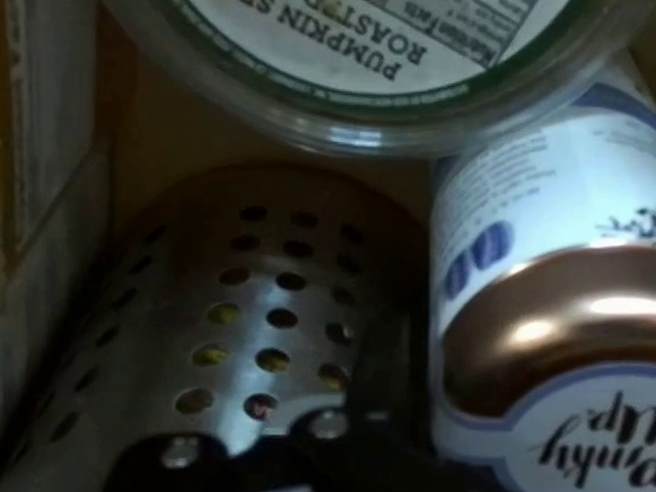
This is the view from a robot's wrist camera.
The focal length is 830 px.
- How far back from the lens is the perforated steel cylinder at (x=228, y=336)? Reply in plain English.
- Its depth is about 20.6cm.
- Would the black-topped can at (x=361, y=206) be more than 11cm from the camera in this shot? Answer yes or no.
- The camera can't see the black-topped can from here.
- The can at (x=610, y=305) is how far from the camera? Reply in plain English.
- Depth: 13.1cm.
